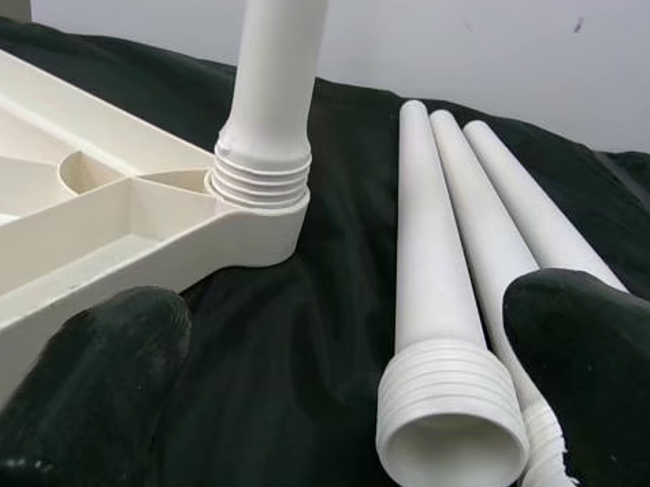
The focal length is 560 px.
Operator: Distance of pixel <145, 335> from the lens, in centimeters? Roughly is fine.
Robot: 8 cm
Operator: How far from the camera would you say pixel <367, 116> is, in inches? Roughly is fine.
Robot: 21 in
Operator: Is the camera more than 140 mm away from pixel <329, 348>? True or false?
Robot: True
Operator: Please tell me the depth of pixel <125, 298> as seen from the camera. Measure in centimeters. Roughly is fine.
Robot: 9 cm
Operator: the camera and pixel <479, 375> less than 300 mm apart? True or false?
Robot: True
